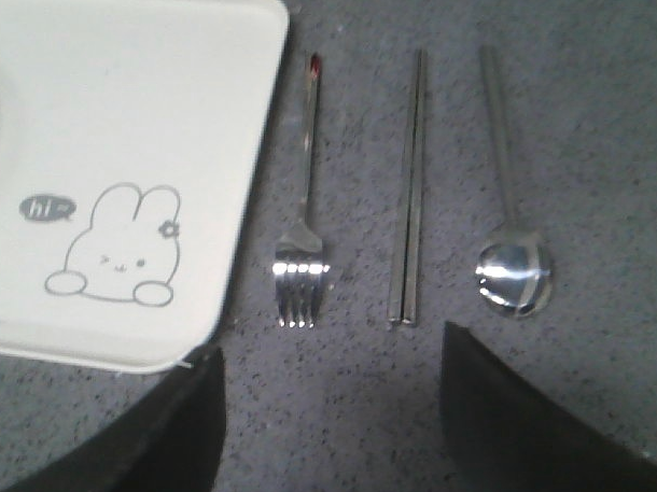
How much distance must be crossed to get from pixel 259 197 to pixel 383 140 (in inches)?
3.17

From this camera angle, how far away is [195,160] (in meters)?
0.31

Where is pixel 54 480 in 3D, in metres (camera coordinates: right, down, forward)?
(-0.035, 0.030, 0.068)

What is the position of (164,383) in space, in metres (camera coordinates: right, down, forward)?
(-0.029, 0.024, 0.095)

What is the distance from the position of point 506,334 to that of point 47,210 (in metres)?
0.25

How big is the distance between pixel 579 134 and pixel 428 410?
182mm

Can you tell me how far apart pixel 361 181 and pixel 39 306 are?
180 millimetres

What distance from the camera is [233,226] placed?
27.8 cm

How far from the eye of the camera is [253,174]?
293mm

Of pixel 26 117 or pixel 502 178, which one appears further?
pixel 26 117

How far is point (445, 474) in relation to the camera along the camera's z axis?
0.764ft

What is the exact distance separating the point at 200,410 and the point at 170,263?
7.64 inches

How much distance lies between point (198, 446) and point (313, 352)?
6.46 inches

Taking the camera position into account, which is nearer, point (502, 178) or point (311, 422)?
point (311, 422)

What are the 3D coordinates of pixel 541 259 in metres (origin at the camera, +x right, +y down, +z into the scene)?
(0.108, 0.007, 0.271)

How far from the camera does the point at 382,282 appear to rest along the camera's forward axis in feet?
0.89

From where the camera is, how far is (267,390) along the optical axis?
250 mm

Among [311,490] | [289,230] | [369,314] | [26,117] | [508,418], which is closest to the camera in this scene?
[508,418]

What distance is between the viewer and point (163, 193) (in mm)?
298

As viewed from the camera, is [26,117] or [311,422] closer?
[311,422]

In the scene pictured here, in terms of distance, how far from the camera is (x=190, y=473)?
9.1 centimetres

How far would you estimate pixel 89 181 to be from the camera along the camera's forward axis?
0.993 feet

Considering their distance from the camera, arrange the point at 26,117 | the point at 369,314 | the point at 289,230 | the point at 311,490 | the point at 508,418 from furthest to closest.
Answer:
the point at 26,117
the point at 289,230
the point at 369,314
the point at 311,490
the point at 508,418
